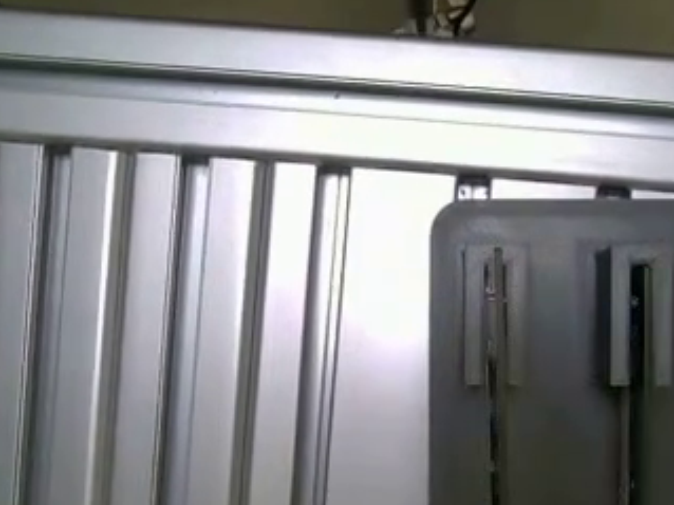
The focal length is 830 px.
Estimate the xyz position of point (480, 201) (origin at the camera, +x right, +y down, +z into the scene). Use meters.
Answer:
(0.039, -0.014, 0.227)

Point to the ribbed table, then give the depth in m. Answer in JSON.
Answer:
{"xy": [77, 461], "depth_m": 0.241}

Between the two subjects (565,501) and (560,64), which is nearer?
(565,501)

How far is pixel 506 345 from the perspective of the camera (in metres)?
0.200

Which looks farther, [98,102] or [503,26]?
[503,26]

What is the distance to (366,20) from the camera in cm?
110.6

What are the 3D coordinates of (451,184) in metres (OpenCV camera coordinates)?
(0.032, -0.019, 0.235)

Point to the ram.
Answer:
[493,432]

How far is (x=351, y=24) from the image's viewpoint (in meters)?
1.108

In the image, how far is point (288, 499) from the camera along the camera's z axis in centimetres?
23.2

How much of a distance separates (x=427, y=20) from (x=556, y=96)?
0.475 meters

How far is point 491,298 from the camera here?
0.663 ft

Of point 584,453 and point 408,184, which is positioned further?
point 408,184

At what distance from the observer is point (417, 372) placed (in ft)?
0.752

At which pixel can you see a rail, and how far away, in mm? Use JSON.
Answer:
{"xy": [180, 39], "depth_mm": 249}

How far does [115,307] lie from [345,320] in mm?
66

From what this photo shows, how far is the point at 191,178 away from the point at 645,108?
5.13 inches

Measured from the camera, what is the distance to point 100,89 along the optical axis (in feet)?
0.836

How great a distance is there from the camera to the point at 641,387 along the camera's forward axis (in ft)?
0.634

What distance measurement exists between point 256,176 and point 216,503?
9.4 cm
